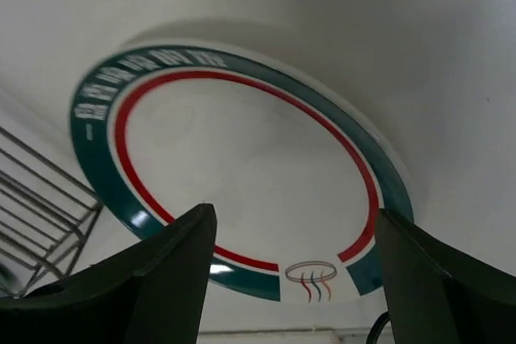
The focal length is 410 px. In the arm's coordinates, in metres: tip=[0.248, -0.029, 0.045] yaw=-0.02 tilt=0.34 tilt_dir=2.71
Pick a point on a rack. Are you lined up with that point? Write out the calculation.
Rack: at (31, 215)
Going straight down, the gripper lands at: (329, 129)
Offset right in the image ≈ -0.274 m
Offset up in the image ≈ -0.166 m
Image right, in the arm's axes = (cos(yaw), sin(yaw)) = (cos(-0.02), sin(-0.02)) = (1.000, -0.020)
Image up, in the arm's axes = (-sin(yaw), cos(yaw)) = (0.020, 1.000)
Move = offset right * image right + offset up * image up = -0.274 * (1.000, -0.020) + (-0.166) * (0.020, 1.000) = (-0.277, -0.161) m
New position = tip + move = (0.248, -0.029) + (-0.277, -0.161) = (-0.029, -0.190) m
Distance to move = sqrt((-0.277)^2 + (-0.161)^2) = 0.320 m
Lined up (within 0.02 m)? 0.320 >= 0.02, so no
